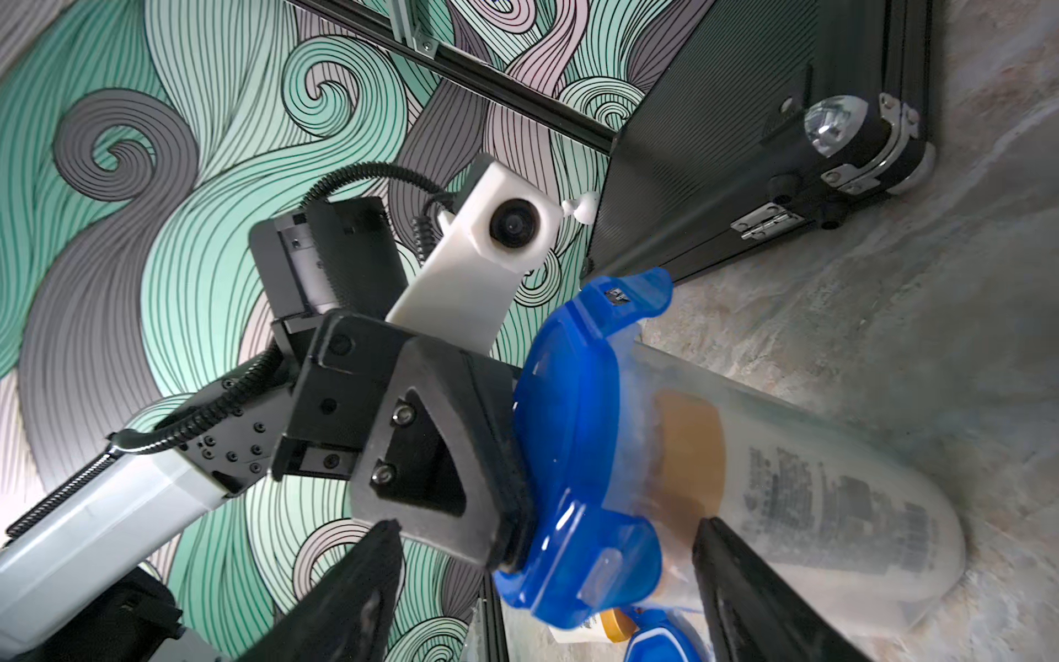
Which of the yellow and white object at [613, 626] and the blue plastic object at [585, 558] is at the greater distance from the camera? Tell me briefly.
That would be the yellow and white object.
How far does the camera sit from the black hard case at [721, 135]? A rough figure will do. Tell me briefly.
234 mm or so.
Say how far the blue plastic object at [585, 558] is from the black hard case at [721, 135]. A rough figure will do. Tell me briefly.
Straight line: 244 mm.
